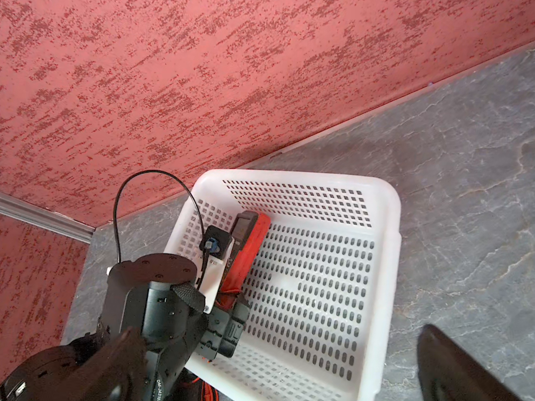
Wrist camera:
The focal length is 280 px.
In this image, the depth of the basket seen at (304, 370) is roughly 14.8 in.
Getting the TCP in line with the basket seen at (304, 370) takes 1.4 in to the right and 11.3 in down.
